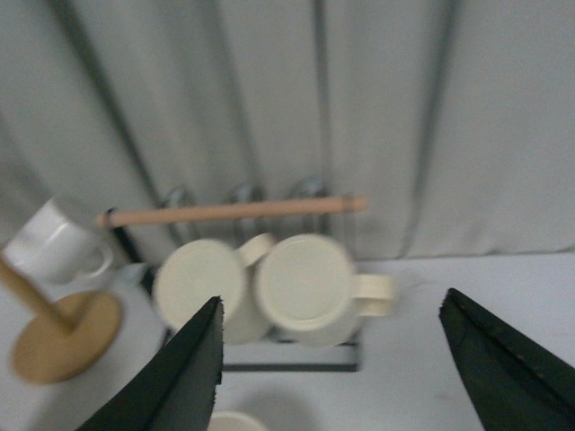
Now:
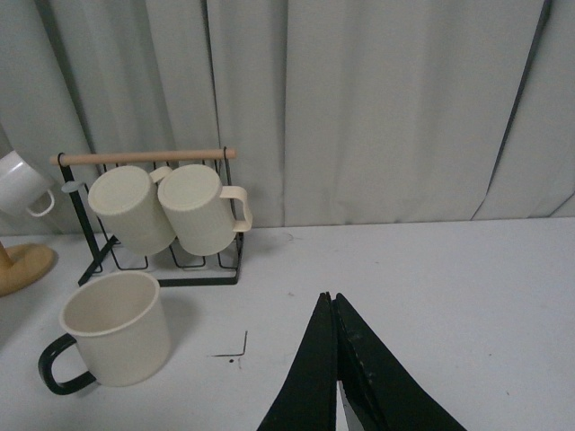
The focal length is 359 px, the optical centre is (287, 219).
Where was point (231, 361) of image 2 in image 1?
out of view
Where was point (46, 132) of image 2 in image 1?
[86, 170]
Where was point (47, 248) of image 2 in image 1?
[110, 296]
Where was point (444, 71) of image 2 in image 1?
out of view
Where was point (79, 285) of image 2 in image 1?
hidden
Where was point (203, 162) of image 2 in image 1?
[311, 213]
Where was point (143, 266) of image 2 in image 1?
hidden
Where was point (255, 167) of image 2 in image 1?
[377, 197]
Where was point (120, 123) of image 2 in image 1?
[184, 155]
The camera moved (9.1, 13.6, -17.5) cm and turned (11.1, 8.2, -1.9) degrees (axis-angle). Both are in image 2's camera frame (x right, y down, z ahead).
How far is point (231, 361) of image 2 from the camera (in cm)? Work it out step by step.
Same point in image 1: out of view, so can't triangulate
Estimated depth ≈ 40.0 cm
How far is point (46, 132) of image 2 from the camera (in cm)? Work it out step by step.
Same point in image 1: (86, 170)
Lens distortion: small
Corrected for the turn = (86, 170) rotated by (-11.1, -8.2, 1.9) degrees = (15, 231)
Disparity in y = 231 - 132 = 99 px
Pixels from centre = 231 - 219 = 12 px
Depth = (focal length · move down - pixels from centre · move ahead) / disparity = (359 · 13.6 - 12 · (-17.5)) / 99 = (4882.4 - (-210)) / 99 = 5092.4 / 99 = 51.4 cm
